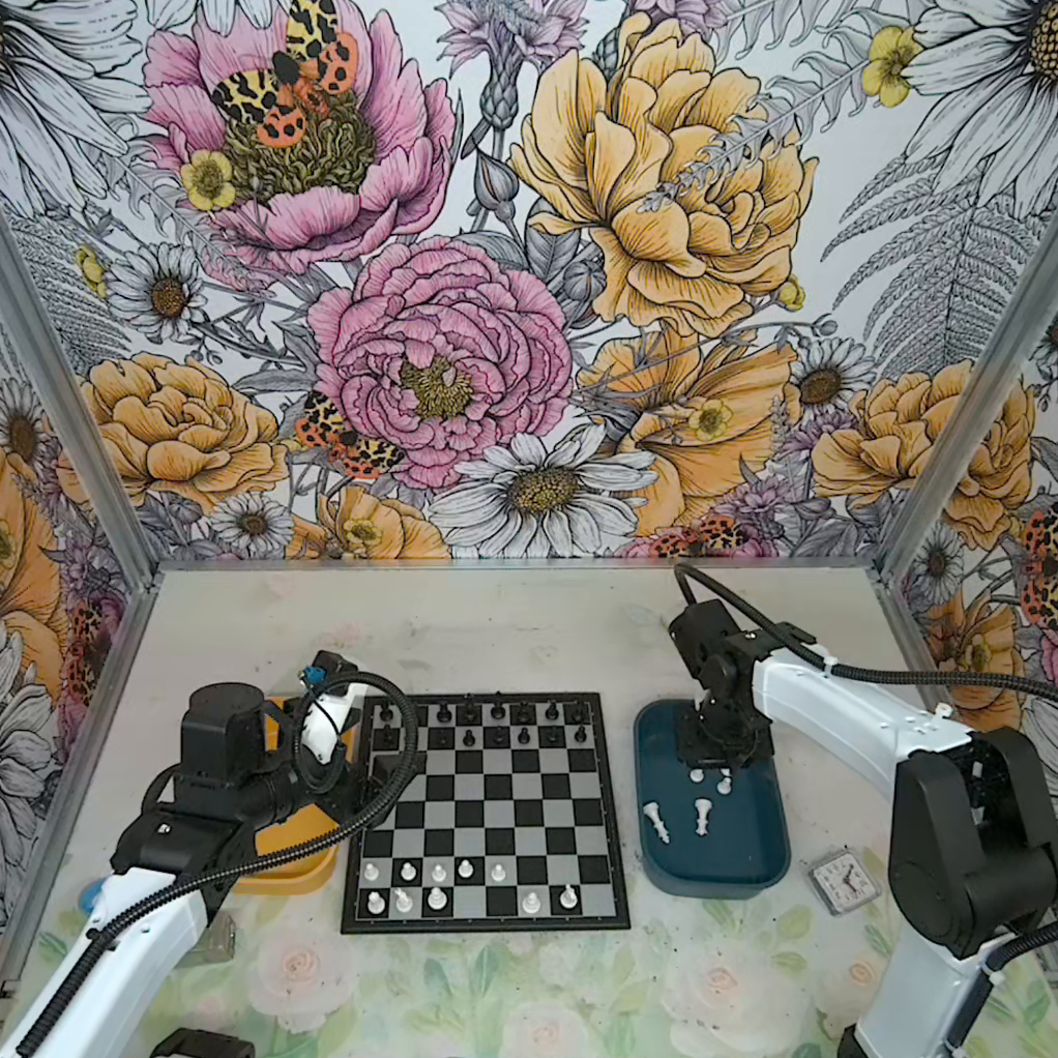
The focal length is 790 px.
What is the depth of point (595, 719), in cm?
103.2
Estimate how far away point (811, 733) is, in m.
0.635
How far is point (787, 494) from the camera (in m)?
1.185
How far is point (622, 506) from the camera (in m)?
1.193
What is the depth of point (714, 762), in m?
0.847
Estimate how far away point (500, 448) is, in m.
1.112
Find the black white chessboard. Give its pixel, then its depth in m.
(506, 824), 0.936 m
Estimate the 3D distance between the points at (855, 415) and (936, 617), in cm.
33.6
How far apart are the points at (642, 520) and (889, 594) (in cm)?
42.5
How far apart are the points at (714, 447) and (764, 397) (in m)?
0.092
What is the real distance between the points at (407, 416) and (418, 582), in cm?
26.5
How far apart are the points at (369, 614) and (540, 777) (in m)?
0.379
